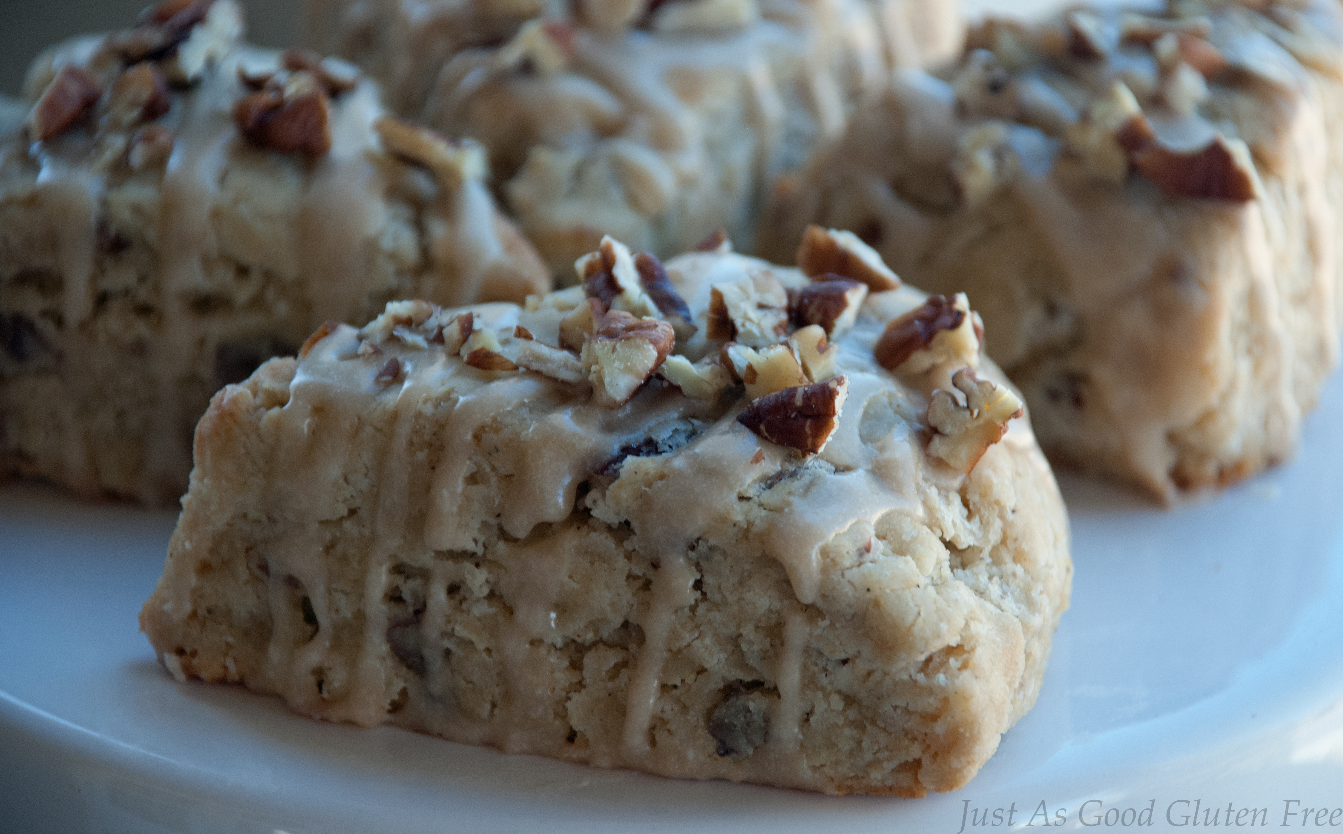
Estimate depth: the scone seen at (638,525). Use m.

The camera is 0.184 metres from the scone seen at (638,525).

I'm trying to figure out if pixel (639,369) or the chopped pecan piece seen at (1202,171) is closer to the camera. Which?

It looks like pixel (639,369) is nearer.

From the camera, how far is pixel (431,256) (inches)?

Looks like 8.9 inches.

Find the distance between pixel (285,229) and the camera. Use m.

0.221 metres from the camera.

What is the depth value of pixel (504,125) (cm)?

It's roughly 25.0 centimetres from the lens.

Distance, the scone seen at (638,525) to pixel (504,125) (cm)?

roughly 8.4 centimetres

